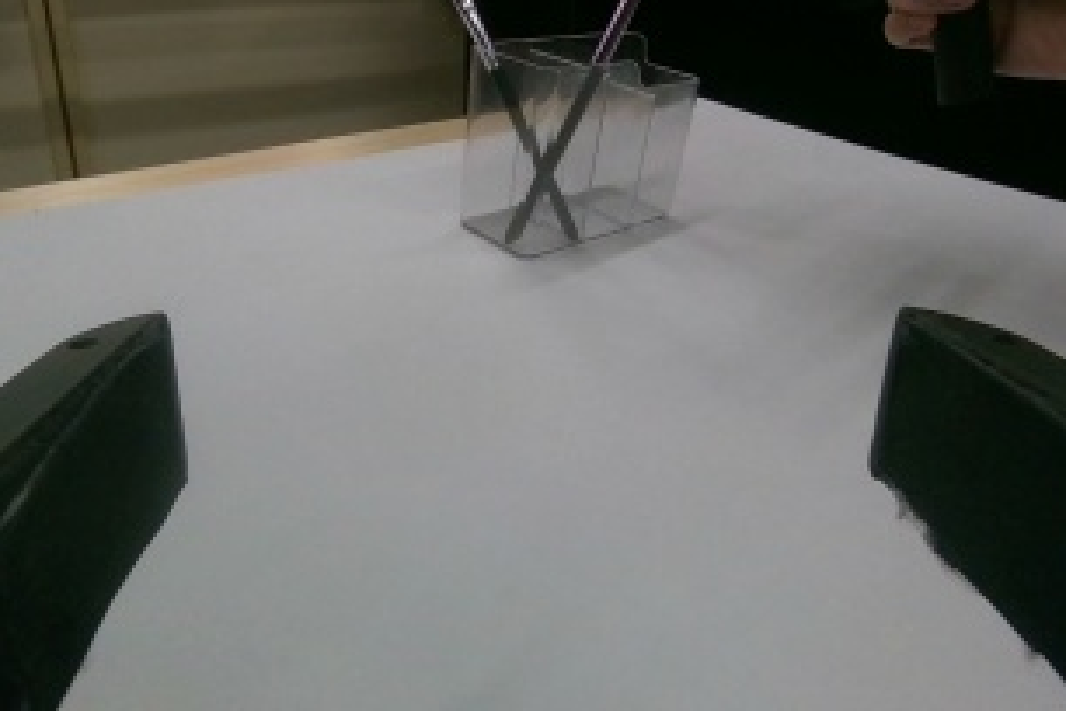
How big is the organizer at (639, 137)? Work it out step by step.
Real span ≈ 12.5 cm
Edges: (571, 245), (585, 36)
Span in pixels = √((585 - 571)² + (245 - 36)²) = 209 px
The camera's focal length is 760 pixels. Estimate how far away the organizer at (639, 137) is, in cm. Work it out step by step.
Depth = focal length · real span / span in pixels = 760 · 12.5 / 209 = 45.5 cm
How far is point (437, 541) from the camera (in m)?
0.228
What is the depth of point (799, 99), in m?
1.031
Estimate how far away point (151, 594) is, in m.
0.204
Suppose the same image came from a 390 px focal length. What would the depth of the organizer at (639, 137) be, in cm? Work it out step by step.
Depth = focal length · real span / span in pixels = 390 · 12.5 / 209 = 23.3 cm
